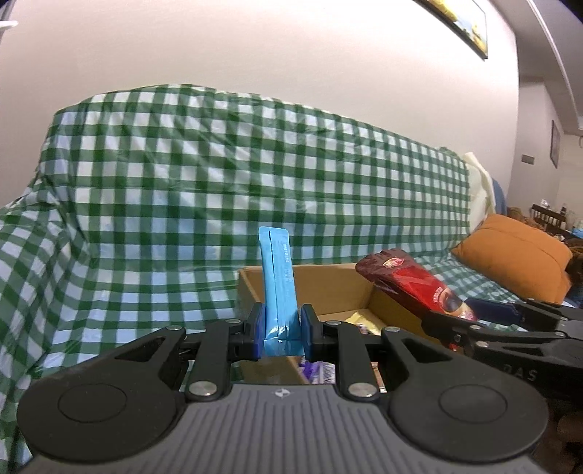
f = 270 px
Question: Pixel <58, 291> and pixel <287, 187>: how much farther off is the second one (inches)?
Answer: 11.5 inches

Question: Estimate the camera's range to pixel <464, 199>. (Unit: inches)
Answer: 38.9 inches

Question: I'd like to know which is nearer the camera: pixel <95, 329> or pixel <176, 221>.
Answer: Pixel <95, 329>

